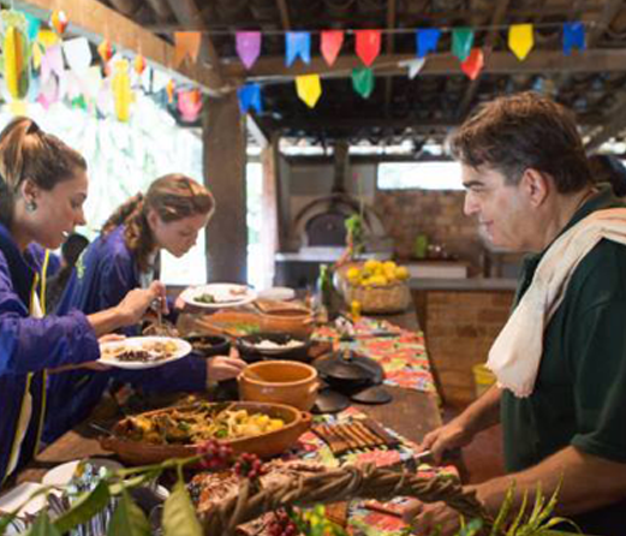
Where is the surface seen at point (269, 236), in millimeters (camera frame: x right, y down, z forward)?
(-718, -526, 9491)

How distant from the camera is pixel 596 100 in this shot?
7.59 meters

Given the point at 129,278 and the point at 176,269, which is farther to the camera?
the point at 176,269

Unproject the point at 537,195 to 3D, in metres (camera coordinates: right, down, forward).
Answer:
(0.52, -0.17, 1.33)

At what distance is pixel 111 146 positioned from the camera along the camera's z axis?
19.0 feet

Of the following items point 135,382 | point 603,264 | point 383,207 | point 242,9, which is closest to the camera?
point 603,264

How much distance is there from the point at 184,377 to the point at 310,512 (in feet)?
3.72

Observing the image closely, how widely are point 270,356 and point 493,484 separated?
97 cm

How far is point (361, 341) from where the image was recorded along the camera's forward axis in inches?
103

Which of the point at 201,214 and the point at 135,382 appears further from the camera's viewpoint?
the point at 201,214

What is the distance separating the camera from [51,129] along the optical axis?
193 inches

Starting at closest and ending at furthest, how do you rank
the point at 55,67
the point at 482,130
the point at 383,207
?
1. the point at 482,130
2. the point at 55,67
3. the point at 383,207

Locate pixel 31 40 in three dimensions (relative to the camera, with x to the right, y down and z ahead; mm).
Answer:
(-1164, -942, 2368)

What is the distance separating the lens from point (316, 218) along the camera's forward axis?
10.2m

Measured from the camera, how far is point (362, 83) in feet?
14.5

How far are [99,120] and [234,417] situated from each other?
4644mm

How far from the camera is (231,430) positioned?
1340 mm

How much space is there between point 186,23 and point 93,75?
112 cm

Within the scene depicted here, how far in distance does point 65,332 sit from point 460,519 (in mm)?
1063

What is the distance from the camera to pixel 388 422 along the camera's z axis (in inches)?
65.0

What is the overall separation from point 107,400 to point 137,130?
17.1 feet

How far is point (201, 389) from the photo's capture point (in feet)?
5.88
